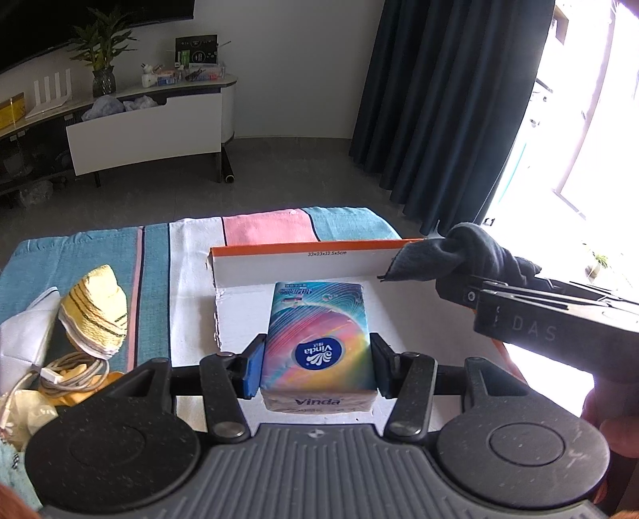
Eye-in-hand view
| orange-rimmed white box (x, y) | (304, 260) |
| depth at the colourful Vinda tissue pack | 0.118 meters |
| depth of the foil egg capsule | Foil egg capsule not visible |
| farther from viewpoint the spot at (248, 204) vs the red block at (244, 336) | No red block in this image |
